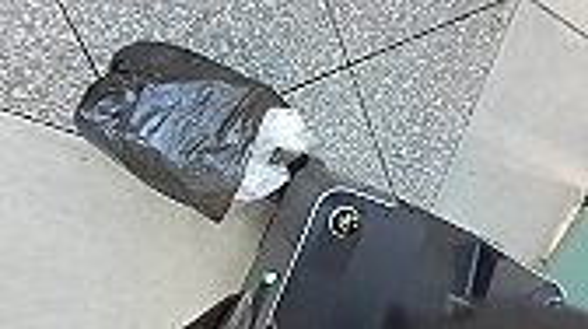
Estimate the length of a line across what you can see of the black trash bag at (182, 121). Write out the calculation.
Physical size ≈ 27.3 cm
Edge pixels: (104, 77), (247, 158)
Size in pixels = √((247 - 104)² + (158 - 77)²) = 164 px
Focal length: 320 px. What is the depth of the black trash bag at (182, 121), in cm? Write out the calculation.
Depth = focal length × physical size / size in pixels = 320 × 27.3 / 164 = 53.3 cm
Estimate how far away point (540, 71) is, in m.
0.980
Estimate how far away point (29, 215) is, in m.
0.681
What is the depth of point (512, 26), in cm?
94.4
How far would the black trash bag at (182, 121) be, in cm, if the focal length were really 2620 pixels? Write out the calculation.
Depth = focal length × physical size / size in pixels = 2620 × 27.3 / 164 = 436.1 cm
